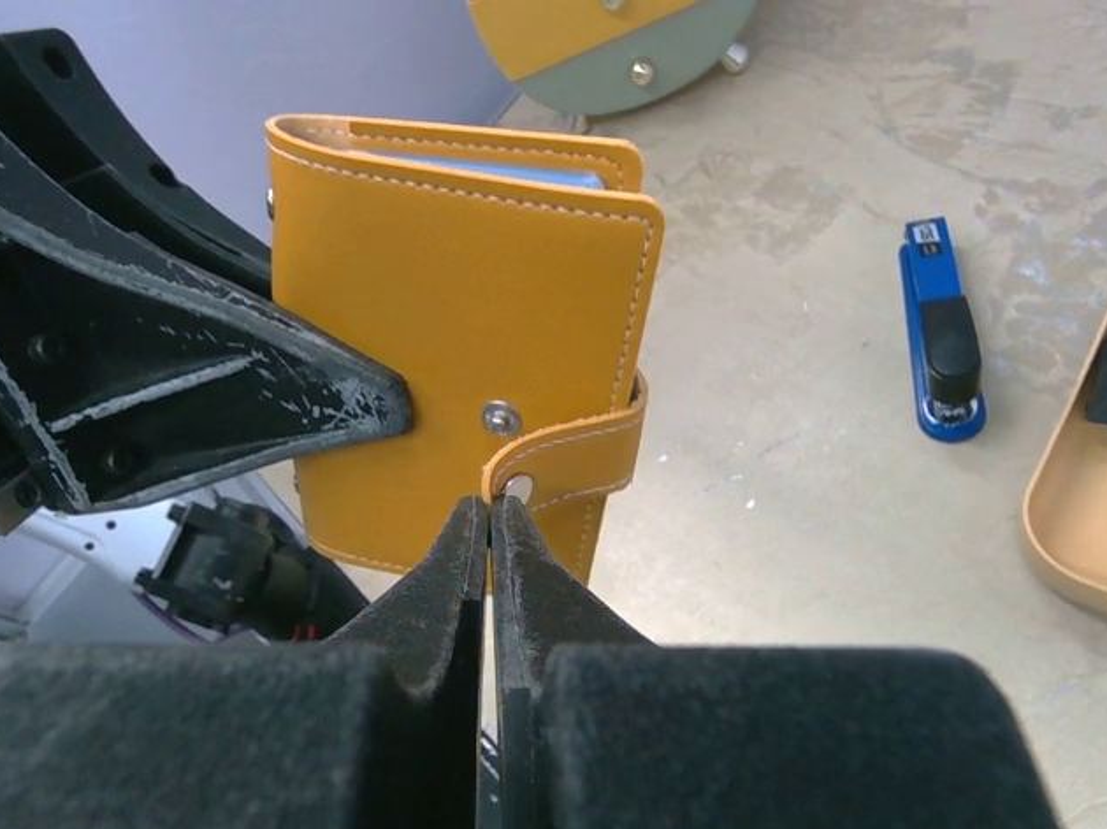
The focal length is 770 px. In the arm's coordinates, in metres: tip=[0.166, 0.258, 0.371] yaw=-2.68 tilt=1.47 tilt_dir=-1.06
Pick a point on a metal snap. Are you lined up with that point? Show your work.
Metal snap: pixel (499, 418)
Where the gripper would land if lowered straight down: (784, 769)
Error right in the image ≈ 0.003 m
Error up in the image ≈ 0.021 m
Image right, in the arm's axes = (cos(yaw), sin(yaw)) = (cos(-2.68), sin(-2.68)) = (-0.895, -0.445)
Image up, in the arm's axes = (-sin(yaw), cos(yaw)) = (0.445, -0.895)
Move = error right * image right + error up * image up = 0.003 * (-0.895, -0.445) + 0.021 * (0.445, -0.895) = (0.007, -0.020) m
Goal = tip + move = (0.166, 0.258) + (0.007, -0.020) = (0.173, 0.238) m
Distance to move = sqrt(0.007^2 + (-0.020)^2) = 0.021 m
Lined up (within 0.02 m)? 0.021 >= 0.02, so no
